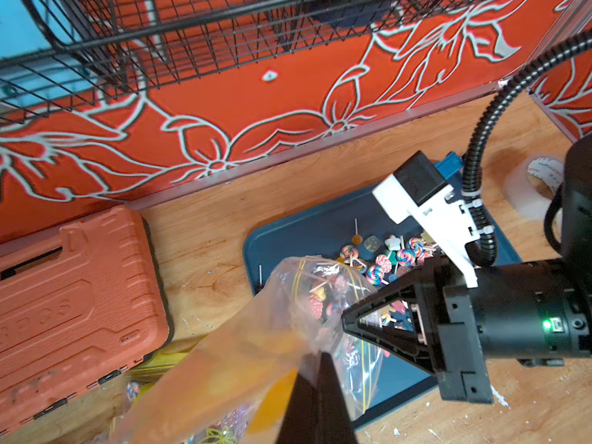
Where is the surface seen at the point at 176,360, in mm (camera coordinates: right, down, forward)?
(-146, 160, 344)

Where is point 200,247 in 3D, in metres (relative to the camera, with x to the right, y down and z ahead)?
(-0.143, 0.035, 0.418)

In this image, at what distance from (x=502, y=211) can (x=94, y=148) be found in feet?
2.01

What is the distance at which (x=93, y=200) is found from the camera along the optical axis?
44.0cm

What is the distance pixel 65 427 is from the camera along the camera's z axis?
340mm

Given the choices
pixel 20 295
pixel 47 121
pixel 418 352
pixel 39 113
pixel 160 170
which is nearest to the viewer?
pixel 418 352

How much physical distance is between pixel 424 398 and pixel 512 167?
1.279 feet

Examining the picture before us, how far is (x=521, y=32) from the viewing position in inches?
18.15

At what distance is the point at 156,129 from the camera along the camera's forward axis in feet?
1.24

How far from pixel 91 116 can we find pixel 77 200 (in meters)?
0.16

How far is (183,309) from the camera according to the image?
384mm

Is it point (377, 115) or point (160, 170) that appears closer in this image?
point (160, 170)

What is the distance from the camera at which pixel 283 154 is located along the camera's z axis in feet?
1.63

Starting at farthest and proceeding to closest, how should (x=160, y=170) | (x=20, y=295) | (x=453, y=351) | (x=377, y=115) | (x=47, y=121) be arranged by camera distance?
(x=377, y=115) → (x=160, y=170) → (x=20, y=295) → (x=47, y=121) → (x=453, y=351)

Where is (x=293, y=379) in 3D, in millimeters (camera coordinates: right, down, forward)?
(0, 48, 89)

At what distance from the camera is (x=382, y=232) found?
411 mm

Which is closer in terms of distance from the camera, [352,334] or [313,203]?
[352,334]

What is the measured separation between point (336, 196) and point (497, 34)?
402 mm

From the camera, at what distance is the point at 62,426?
340 mm

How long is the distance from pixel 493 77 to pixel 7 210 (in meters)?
0.88

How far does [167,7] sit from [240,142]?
20.0cm

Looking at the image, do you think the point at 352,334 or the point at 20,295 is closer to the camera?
the point at 352,334

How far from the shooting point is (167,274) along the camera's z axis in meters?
0.40
